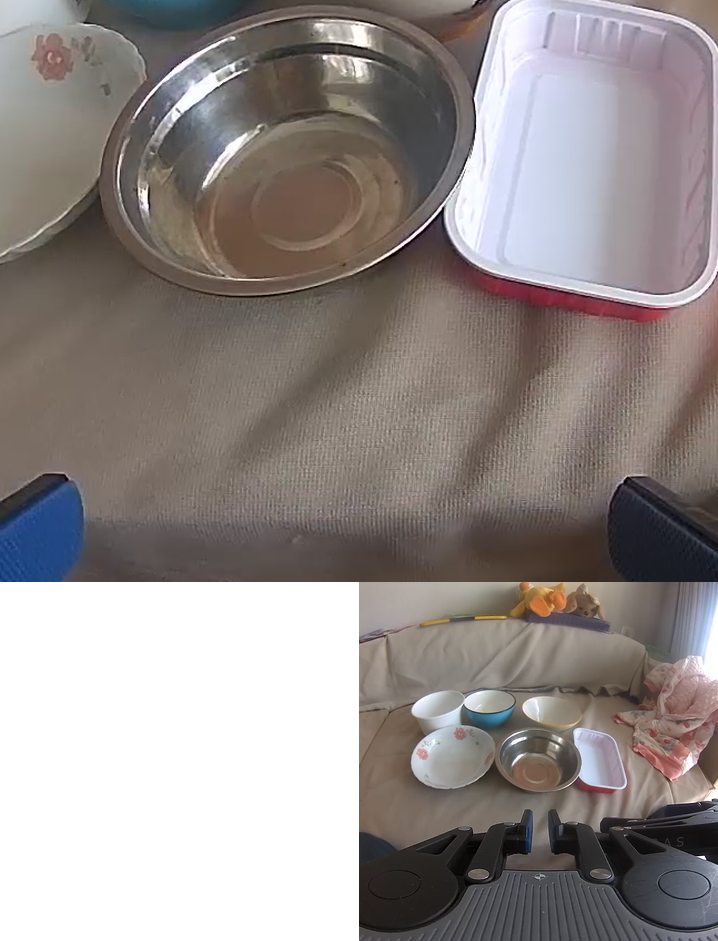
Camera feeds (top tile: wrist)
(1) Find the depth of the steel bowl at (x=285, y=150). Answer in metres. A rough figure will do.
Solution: The steel bowl at (x=285, y=150) sits about 0.43 metres away.
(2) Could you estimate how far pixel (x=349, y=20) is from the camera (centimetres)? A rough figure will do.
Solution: Roughly 39 centimetres from the viewpoint.
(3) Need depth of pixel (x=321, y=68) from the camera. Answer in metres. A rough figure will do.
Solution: 0.41 metres or so.
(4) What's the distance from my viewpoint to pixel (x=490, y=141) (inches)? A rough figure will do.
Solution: It's about 15 inches away.
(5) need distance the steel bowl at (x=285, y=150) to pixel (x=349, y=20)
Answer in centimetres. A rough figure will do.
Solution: ~8 centimetres
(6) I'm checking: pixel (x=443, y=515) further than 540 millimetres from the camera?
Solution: no
